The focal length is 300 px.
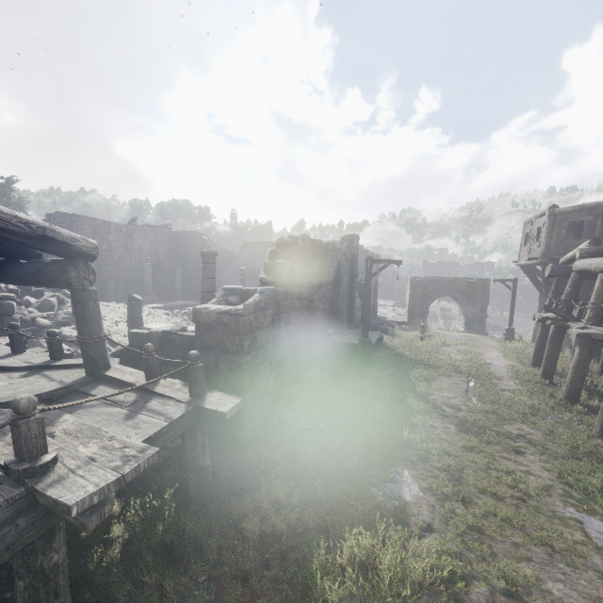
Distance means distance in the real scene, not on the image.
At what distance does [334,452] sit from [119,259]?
25.9m

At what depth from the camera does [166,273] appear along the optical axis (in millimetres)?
30672

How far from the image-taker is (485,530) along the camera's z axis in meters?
4.69

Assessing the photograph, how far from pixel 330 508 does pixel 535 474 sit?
4013 millimetres

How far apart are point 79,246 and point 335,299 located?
1335 centimetres

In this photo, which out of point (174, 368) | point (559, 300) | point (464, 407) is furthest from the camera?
point (559, 300)

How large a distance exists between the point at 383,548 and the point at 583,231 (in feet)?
66.9

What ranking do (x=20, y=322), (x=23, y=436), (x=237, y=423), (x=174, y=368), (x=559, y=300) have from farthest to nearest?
(x=559, y=300) > (x=20, y=322) > (x=174, y=368) > (x=237, y=423) > (x=23, y=436)

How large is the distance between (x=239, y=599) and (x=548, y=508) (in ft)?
17.1

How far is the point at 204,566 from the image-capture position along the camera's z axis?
407 centimetres

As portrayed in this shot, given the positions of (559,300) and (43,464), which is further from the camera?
(559,300)

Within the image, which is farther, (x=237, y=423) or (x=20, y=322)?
(x=20, y=322)

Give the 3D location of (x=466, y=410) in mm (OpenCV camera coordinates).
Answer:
(4889, 3217, 8914)

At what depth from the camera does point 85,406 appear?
4.91 meters

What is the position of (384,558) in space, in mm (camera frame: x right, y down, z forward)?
(1107, 3410, 4004)

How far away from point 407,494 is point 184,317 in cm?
1760

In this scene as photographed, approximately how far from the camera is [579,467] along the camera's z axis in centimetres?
638

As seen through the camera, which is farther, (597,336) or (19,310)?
(19,310)

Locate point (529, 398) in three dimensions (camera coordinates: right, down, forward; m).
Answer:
(7.57, 3.20, 9.99)

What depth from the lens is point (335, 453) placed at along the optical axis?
682cm

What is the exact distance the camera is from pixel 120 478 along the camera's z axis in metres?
3.14

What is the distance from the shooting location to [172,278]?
3166 cm

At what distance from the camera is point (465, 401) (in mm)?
9523
